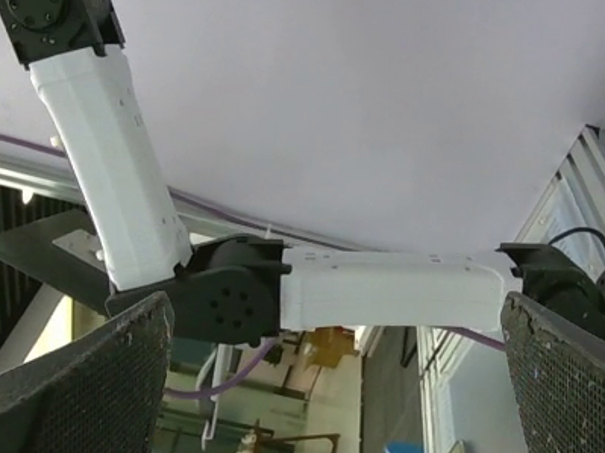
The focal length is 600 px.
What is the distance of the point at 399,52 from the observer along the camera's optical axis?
27.37 inches

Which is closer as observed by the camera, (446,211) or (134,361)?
(134,361)

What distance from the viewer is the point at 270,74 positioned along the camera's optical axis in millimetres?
734

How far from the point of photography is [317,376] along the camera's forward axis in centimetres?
533.0

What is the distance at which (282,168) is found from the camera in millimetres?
822

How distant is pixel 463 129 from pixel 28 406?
2.381ft

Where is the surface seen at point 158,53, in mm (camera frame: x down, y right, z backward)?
(-212, -175, -735)

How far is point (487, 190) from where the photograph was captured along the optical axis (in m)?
0.806

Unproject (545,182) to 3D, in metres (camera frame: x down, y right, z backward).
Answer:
(-0.060, 0.332, -0.787)

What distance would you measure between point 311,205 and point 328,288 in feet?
1.300

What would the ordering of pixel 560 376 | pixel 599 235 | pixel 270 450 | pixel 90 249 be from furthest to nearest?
1. pixel 270 450
2. pixel 90 249
3. pixel 599 235
4. pixel 560 376

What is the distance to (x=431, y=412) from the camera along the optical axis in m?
1.022

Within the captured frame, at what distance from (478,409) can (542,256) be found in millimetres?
427

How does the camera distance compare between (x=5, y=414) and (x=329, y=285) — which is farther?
(x=329, y=285)

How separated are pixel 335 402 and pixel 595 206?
15.638 feet

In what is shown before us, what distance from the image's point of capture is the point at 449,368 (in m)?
0.992

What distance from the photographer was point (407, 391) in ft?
12.613

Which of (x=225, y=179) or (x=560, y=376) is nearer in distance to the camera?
(x=560, y=376)

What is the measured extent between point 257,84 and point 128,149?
0.330 meters

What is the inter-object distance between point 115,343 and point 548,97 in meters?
0.709

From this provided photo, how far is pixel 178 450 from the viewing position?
16.364 ft

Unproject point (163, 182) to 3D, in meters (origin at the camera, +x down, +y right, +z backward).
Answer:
(-0.035, -0.110, -0.479)

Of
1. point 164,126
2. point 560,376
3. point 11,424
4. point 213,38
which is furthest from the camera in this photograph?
point 164,126
